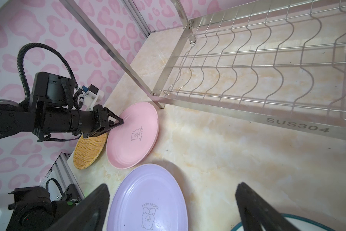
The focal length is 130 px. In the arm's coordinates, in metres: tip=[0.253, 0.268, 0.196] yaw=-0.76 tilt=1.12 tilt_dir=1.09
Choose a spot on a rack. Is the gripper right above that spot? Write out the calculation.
Rack: at (296, 125)
Where the gripper would land: (221, 200)
Error right in the image ≈ 0.132 m
Error up in the image ≈ 0.083 m
Image right, in the arm's axes = (cos(yaw), sin(yaw)) = (cos(-0.76), sin(-0.76)) = (0.725, -0.689)
Image up, in the arm's axes = (-sin(yaw), cos(yaw)) = (0.689, 0.725)
Move = error right * image right + error up * image up = 0.132 * (0.725, -0.689) + 0.083 * (0.689, 0.725) = (0.153, -0.031) m
New position = tip + move = (0.253, 0.268) + (0.153, -0.031) = (0.406, 0.237) m
Distance to move = sqrt(0.153^2 + (-0.031)^2) = 0.156 m
Lined up (within 0.02 m)? 0.156 >= 0.02, so no
